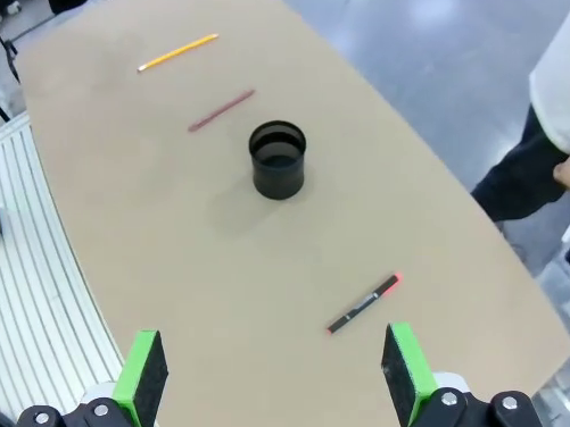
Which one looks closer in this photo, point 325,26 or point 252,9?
point 252,9

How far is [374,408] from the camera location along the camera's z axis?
0.523 metres

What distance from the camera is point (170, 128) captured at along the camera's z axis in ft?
2.332

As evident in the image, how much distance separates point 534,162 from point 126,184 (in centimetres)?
95.5

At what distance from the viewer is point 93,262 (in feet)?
2.010

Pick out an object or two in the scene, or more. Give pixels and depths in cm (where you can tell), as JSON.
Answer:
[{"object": "holder", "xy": [278, 159]}, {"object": "dark pen", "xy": [364, 303], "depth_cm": 57.4}]

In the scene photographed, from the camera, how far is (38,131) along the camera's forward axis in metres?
0.722

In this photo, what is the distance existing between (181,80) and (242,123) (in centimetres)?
16.8

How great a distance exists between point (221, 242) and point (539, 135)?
81.9 centimetres

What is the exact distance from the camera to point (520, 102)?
190.6 cm

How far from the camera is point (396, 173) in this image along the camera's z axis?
66.8 centimetres

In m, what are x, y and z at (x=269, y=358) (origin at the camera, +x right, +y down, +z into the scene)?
(-0.021, 0.202, 0.555)

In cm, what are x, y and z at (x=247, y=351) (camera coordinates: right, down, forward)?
(-5.2, 19.4, 55.8)

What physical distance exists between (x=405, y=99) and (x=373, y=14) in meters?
0.651

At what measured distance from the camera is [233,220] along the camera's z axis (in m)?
0.638

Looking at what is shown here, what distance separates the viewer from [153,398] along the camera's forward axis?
115mm

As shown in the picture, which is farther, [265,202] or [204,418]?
[265,202]

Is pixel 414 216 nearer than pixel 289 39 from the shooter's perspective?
Yes
